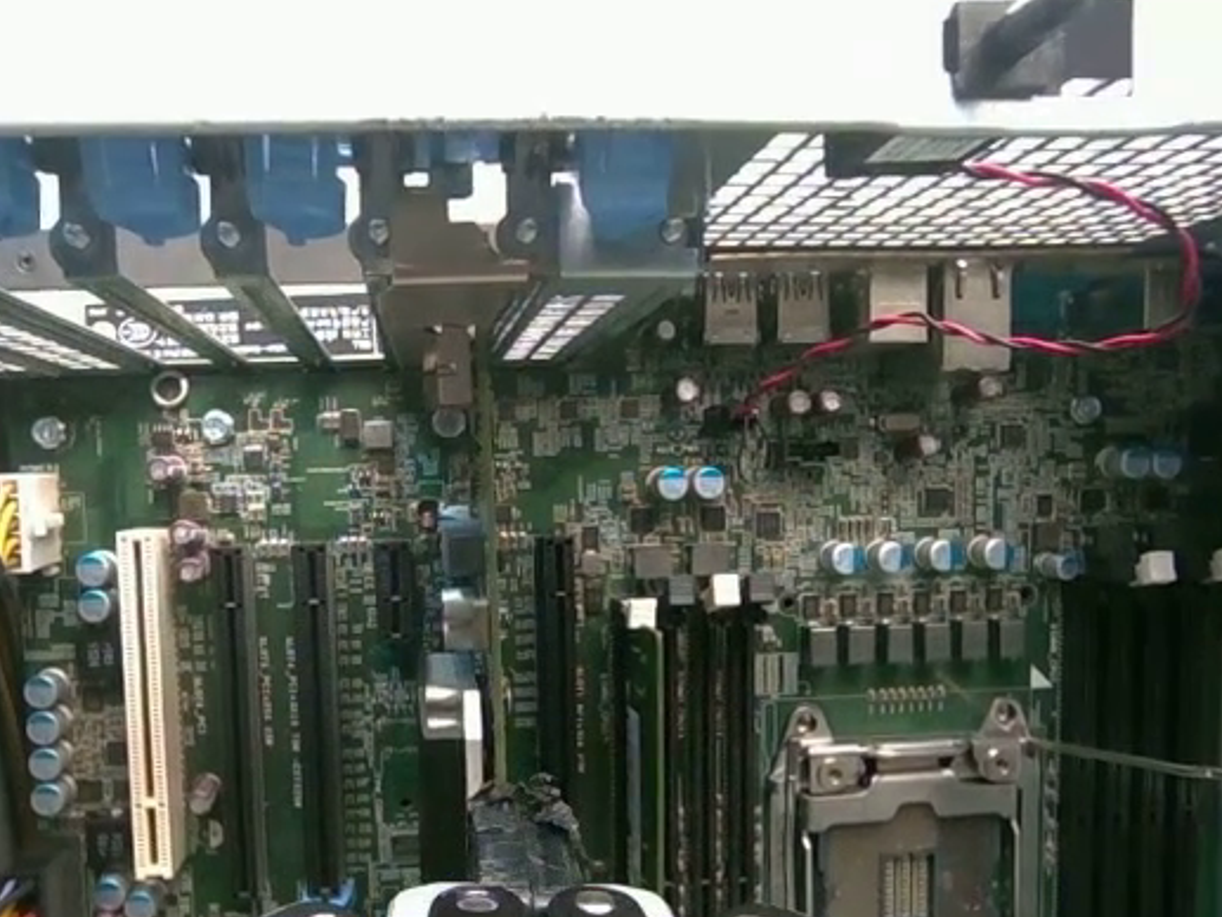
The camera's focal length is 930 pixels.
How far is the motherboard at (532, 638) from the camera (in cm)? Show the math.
Physical size: about 27.4 cm
Edges: (28, 625), (1063, 653)
Size in the image = sqrt((1063 - 28)^2 + (653 - 625)^2) = 1035 px
Depth = focal length * physical size / size in the image = 930 * 27.4 / 1035 = 24.6 cm
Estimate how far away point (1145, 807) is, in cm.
25.4
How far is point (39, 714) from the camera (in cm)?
22.9
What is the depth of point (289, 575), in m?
0.238
